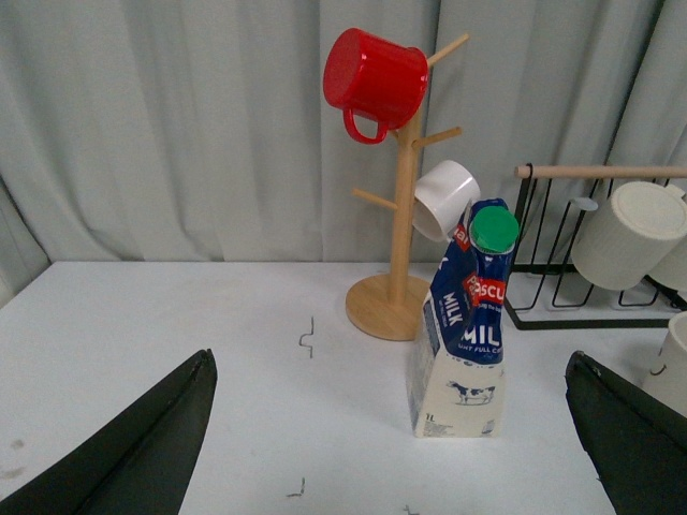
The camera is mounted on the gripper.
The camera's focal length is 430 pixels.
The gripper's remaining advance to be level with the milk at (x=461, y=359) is 15.3 cm.
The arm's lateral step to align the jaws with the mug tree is 5.6 cm right.
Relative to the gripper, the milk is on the right.
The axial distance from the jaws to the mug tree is 34.6 cm.
